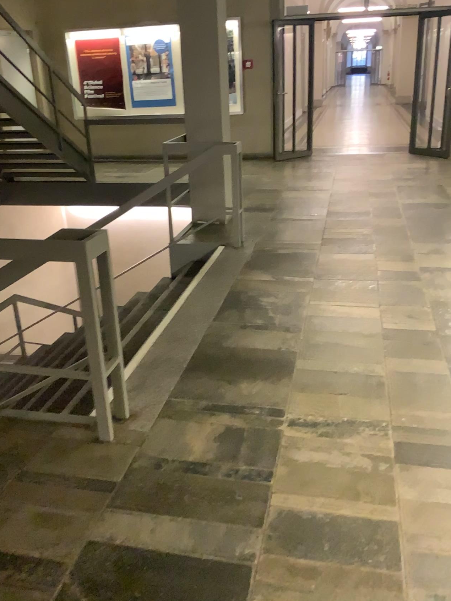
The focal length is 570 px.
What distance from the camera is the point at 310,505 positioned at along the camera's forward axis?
6.80 ft

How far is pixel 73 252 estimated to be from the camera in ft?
7.42

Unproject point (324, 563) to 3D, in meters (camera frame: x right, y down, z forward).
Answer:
(0.31, 0.84, 1.83)

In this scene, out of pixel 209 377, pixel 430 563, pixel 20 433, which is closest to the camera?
pixel 430 563

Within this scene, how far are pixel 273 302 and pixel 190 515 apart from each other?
204 cm

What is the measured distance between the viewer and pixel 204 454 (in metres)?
2.38

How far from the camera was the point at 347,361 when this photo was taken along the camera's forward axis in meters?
3.08

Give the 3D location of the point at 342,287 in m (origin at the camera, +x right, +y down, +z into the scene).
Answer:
(0.85, -0.10, 4.10)

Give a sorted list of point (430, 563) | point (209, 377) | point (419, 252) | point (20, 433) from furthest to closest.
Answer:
1. point (419, 252)
2. point (209, 377)
3. point (20, 433)
4. point (430, 563)

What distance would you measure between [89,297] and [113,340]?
0.23 metres

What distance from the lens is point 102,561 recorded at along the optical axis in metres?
1.87

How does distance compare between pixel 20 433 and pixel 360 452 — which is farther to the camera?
pixel 20 433

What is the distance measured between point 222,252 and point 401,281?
1564 mm

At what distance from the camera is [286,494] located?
213 cm

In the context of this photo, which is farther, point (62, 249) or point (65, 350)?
point (65, 350)

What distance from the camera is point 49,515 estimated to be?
81.4 inches

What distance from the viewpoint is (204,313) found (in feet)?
12.4

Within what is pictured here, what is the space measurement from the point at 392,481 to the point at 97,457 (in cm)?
119

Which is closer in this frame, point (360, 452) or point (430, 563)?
point (430, 563)

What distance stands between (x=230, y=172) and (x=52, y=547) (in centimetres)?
356

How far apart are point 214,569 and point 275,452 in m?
0.65

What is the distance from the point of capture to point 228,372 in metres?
3.03

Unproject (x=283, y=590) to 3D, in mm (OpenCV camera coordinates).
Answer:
(177, 877, 1740)
